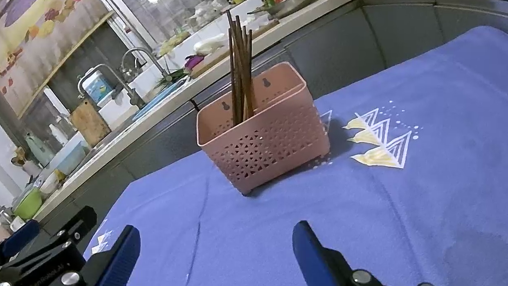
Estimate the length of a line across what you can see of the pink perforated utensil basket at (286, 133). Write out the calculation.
Actual size ≈ 15.5 cm
Opposite edges: (207, 155), (313, 103)
Apparent size = √((313 − 207)² + (155 − 103)²) = 118 px
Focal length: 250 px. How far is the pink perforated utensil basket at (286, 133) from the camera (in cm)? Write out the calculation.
Distance = focal length × actual size / apparent size = 250 × 15.5 / 118 = 32.8 cm
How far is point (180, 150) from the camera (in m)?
0.95
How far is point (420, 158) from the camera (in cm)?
21.7
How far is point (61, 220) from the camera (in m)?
1.11
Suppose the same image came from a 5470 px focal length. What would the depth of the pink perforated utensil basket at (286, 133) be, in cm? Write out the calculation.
Distance = focal length × actual size / apparent size = 5470 × 15.5 / 118 = 718.5 cm
